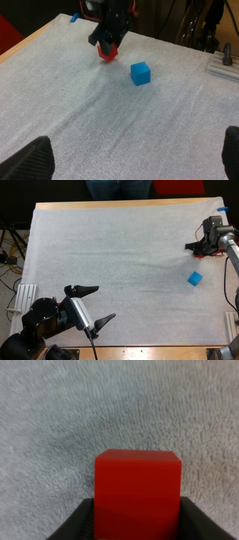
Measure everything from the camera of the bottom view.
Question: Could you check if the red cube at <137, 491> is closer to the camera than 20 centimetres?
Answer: Yep.

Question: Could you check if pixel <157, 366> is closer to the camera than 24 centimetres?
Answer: Yep.

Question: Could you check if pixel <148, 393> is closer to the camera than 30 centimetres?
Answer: Yep.

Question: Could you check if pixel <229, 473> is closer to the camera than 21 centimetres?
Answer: Yep.

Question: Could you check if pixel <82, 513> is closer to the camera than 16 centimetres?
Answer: Yep.

